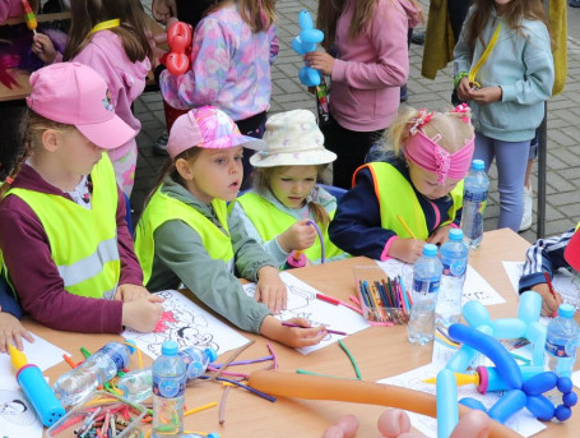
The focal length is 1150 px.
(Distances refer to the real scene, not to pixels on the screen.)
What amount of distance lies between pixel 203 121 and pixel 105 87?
34 centimetres

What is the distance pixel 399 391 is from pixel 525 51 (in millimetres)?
2441

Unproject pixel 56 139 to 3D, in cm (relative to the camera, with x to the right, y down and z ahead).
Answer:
(-72, -24, 351)

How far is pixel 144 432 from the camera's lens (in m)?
3.02

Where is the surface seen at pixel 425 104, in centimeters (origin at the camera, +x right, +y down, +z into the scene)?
(85, -73, 725)

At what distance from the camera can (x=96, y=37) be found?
4.95m

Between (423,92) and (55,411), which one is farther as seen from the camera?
(423,92)

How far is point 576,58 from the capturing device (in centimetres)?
820

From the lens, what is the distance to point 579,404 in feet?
10.6

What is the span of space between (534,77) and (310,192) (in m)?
1.49

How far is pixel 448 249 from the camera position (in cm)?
366

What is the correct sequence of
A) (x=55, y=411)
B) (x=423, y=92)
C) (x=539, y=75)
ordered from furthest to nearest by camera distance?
(x=423, y=92)
(x=539, y=75)
(x=55, y=411)

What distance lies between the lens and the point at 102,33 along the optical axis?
4957 mm

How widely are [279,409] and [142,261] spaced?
3.33ft

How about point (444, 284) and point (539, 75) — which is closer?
point (444, 284)

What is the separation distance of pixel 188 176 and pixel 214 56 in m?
1.27

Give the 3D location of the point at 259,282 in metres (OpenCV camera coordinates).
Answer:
(-0.10, 0.20, 3.68)

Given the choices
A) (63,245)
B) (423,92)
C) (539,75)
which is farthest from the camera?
(423,92)

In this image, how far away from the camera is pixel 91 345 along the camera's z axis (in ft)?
11.2

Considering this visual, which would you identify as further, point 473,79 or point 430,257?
point 473,79

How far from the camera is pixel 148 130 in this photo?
6924 millimetres

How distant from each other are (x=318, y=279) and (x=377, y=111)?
153 cm

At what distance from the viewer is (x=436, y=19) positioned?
19.4ft
